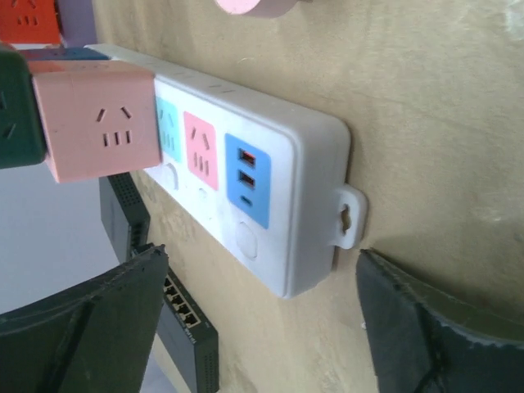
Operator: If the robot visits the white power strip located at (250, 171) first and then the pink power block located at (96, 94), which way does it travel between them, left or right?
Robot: Left.
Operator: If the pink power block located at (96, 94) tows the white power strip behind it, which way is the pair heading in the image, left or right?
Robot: Left.
